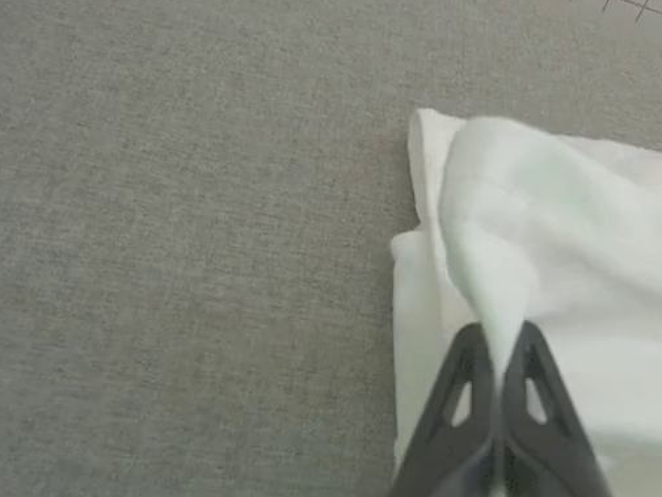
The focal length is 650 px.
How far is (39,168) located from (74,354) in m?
0.069

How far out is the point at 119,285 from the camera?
0.671ft

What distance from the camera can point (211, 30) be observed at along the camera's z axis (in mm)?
285

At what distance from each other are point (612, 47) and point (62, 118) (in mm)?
261

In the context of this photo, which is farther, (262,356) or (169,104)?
(169,104)

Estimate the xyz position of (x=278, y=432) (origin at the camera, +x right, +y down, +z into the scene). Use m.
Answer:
(-0.014, 0.050, 0.181)

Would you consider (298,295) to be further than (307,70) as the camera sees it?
No

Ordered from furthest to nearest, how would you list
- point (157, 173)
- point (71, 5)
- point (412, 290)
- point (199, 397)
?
point (71, 5)
point (157, 173)
point (412, 290)
point (199, 397)

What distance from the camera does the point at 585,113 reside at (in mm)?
287

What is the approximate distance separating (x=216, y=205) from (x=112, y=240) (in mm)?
33

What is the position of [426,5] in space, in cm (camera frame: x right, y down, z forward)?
(4.7, -12.0, 32.4)

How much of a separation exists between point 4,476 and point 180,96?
143 millimetres

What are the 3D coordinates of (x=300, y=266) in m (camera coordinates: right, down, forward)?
(-0.009, 0.006, 0.214)

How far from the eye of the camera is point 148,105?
0.825 ft

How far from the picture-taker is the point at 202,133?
0.246m

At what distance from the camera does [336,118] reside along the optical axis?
260mm

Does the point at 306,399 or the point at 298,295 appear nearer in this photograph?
the point at 306,399

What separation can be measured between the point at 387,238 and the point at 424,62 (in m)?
0.107

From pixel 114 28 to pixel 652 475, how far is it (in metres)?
0.254

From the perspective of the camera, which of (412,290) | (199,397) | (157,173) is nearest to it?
(199,397)

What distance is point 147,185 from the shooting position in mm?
229

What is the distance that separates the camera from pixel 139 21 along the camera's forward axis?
28.1cm

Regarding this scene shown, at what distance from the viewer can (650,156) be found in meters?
0.243
